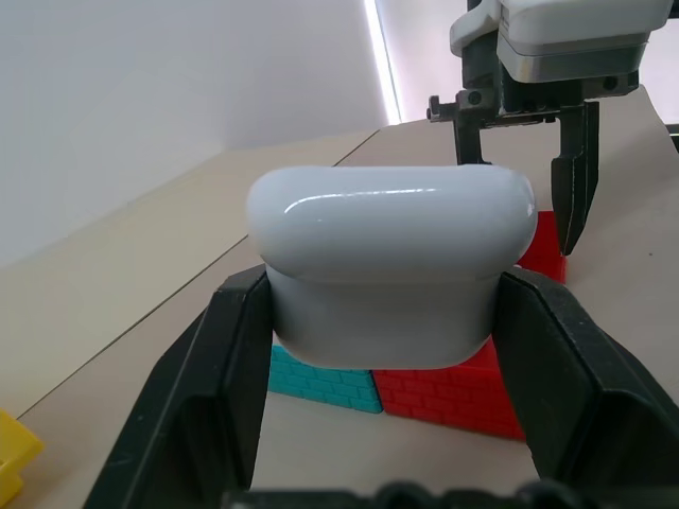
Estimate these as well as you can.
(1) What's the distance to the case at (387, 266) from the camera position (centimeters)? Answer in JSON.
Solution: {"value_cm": 7.5}
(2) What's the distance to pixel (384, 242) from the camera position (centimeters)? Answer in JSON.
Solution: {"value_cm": 7.3}
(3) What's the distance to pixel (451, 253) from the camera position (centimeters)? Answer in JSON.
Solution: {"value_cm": 7.3}
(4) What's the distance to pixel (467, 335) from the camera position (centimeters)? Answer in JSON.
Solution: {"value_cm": 8.8}
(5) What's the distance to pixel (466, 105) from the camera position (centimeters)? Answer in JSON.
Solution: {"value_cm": 19.6}
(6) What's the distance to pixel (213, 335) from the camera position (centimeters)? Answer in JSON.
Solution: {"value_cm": 6.9}
